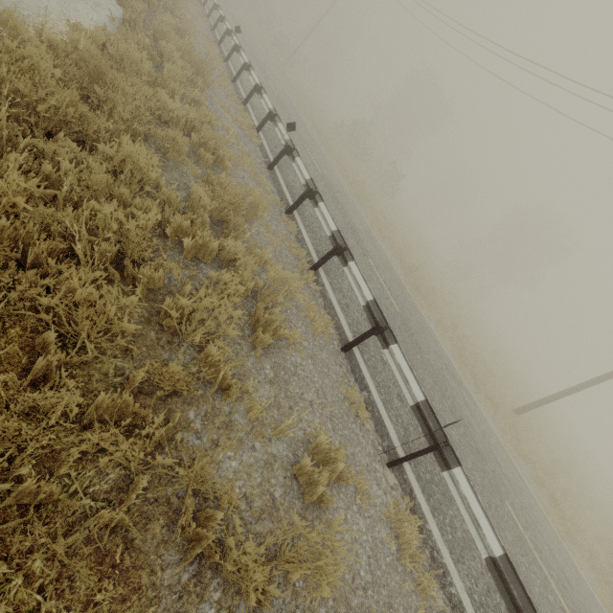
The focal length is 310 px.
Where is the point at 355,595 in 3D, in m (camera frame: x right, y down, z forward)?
(0.49, 2.87, 3.05)

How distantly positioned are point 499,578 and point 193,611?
3.82 m

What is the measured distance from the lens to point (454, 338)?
48.4 ft

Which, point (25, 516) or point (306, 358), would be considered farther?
point (306, 358)

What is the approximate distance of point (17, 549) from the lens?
180cm

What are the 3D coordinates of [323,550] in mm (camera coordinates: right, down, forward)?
(130, 1895, 2383)

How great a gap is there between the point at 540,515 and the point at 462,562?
19.6 ft

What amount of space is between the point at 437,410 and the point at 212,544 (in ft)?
19.7

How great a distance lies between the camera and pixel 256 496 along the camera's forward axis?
289cm

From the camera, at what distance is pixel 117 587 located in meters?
2.00

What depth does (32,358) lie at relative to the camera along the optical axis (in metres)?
2.40

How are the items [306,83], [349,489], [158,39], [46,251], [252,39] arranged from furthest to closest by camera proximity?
[306,83]
[252,39]
[158,39]
[349,489]
[46,251]

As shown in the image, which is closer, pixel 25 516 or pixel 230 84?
pixel 25 516

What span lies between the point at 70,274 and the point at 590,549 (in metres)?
17.6

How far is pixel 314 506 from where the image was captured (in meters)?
3.31

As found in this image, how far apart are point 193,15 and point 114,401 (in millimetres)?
18508

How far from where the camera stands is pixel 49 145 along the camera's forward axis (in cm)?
327

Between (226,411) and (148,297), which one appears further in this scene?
(148,297)

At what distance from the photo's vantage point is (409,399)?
16.4ft

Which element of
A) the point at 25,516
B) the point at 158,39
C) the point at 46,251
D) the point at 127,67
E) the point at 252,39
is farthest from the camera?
the point at 252,39

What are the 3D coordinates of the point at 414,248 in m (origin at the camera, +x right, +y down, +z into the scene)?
(8.16, -4.39, 23.20)
